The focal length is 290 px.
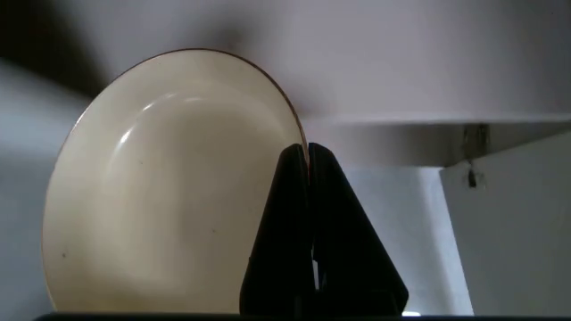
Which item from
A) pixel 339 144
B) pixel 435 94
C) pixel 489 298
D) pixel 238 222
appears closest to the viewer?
pixel 238 222

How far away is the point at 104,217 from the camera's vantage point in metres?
0.158

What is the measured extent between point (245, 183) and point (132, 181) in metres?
0.066

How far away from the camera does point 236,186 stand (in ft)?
0.515

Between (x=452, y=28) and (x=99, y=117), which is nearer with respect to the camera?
(x=99, y=117)

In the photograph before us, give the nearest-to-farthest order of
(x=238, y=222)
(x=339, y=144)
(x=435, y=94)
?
(x=238, y=222) < (x=435, y=94) < (x=339, y=144)

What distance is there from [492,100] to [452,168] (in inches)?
8.43

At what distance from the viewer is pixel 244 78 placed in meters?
0.151

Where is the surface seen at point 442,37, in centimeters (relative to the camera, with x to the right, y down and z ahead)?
(14.1, -10.9, 26.2)

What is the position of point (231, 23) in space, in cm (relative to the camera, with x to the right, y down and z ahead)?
(-5.5, -13.7, 29.6)

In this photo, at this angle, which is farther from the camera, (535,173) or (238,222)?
(535,173)

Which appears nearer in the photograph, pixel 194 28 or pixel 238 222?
pixel 238 222

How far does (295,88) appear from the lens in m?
0.276

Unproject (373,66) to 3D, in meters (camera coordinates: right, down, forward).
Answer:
(0.080, -0.085, 0.268)

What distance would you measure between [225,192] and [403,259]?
55.4cm

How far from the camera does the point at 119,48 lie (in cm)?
30.9

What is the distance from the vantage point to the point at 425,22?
26.8 centimetres

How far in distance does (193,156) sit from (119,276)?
0.072 metres

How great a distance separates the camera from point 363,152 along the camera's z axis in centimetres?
51.8

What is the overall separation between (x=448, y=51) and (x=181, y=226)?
26.0cm

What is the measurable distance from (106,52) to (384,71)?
0.945ft

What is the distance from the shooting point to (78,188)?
0.155 meters

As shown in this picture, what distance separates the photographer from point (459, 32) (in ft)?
0.854
